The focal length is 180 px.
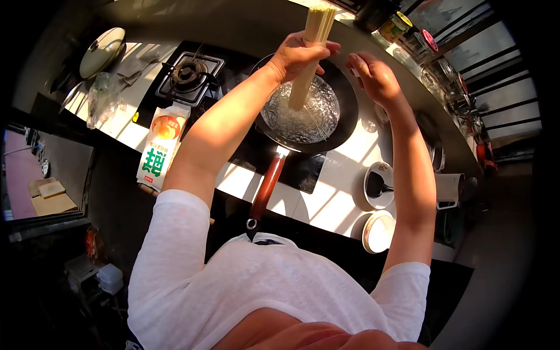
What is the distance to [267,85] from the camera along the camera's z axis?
0.853ft

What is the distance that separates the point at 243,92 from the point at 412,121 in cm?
27.0

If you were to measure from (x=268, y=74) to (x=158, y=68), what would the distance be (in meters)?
0.607

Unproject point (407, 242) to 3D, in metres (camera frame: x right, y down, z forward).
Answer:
(0.209, 0.105, 0.207)

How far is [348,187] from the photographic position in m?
0.627

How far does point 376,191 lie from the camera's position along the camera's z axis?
0.598m

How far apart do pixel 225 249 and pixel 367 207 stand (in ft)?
1.927

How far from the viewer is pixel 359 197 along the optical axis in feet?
2.060

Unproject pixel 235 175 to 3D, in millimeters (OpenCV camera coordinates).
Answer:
(-123, 1, 568)

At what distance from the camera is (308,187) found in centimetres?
59.4

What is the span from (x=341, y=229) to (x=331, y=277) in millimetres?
392

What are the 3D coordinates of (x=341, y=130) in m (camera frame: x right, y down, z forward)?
(0.196, -0.132, 0.483)

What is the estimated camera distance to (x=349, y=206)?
61.8 centimetres

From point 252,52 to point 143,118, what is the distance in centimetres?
45.9

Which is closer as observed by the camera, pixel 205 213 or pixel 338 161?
pixel 205 213

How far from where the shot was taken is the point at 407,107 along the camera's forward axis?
21.1 cm

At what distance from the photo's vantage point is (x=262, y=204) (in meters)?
0.398

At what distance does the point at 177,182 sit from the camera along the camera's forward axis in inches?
9.03

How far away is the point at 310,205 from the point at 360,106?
0.463 m
